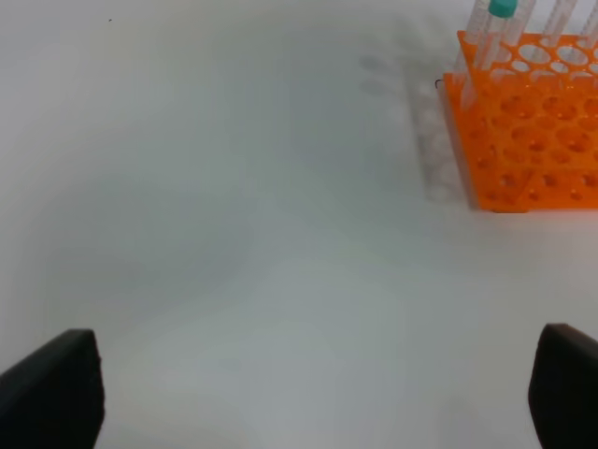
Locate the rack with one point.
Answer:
[528, 140]

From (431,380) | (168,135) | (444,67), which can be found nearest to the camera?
(431,380)

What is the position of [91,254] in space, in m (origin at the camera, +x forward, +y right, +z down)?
(0.426, -0.159, 0.021)

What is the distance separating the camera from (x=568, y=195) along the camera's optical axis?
480 millimetres

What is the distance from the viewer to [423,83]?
1.894ft

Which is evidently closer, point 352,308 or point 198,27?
point 352,308

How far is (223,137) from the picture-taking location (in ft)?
1.68

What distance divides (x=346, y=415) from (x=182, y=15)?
0.46m

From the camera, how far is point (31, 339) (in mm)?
384

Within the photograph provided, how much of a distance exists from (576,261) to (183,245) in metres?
0.31

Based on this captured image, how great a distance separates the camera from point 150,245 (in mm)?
435

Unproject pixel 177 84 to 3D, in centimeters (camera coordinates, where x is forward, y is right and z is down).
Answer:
(54.9, -12.3, -13.7)

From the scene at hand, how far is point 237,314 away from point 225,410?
6.8 cm

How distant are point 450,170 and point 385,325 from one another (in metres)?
0.17

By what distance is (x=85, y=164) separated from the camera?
480 mm

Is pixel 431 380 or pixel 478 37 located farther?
pixel 478 37

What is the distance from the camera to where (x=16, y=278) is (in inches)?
16.17

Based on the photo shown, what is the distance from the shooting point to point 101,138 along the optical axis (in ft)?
1.64
